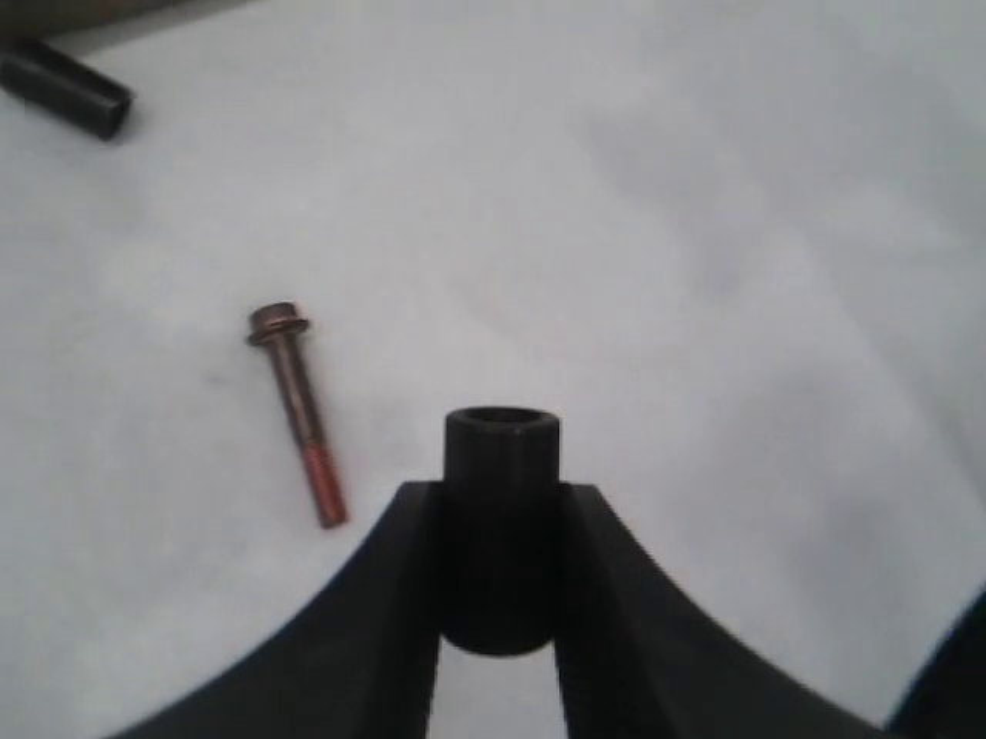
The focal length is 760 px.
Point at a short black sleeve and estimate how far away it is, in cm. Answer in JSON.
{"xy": [503, 541], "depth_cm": 10.0}
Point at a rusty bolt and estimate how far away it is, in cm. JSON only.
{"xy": [299, 410], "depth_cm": 22.7}
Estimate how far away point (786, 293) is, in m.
0.334
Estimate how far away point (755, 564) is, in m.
0.291
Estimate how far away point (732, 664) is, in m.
0.070
